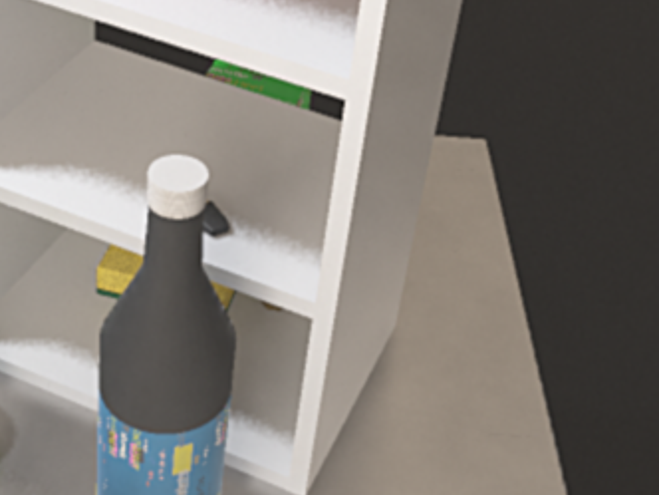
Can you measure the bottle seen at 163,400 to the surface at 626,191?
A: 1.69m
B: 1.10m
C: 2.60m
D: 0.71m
A: 1.69m
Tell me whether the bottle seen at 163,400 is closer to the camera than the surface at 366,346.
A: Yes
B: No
A: Yes
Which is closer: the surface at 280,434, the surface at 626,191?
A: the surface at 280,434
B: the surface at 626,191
A: the surface at 280,434
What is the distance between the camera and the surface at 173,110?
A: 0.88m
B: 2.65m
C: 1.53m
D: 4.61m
A: 0.88m
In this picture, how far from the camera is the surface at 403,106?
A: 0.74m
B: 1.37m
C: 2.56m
A: 0.74m
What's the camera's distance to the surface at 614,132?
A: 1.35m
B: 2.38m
B: 2.38m
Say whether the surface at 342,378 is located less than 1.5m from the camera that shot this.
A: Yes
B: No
A: Yes
